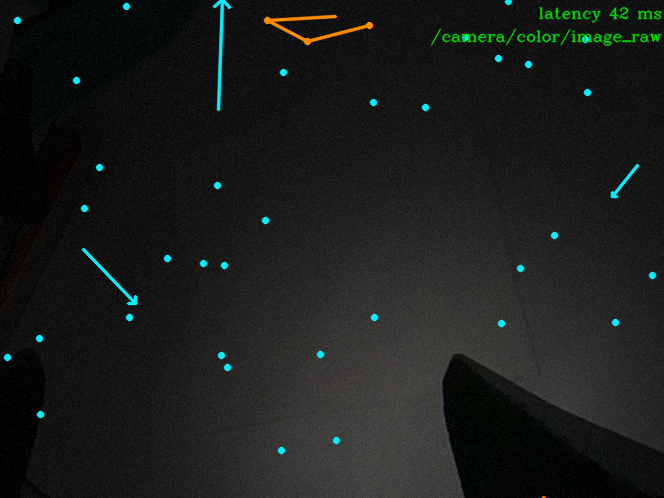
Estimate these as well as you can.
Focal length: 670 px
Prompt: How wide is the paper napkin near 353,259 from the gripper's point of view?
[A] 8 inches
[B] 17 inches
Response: A

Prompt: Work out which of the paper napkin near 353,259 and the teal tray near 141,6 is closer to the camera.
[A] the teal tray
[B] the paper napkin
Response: B

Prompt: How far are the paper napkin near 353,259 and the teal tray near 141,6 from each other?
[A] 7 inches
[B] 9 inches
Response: B

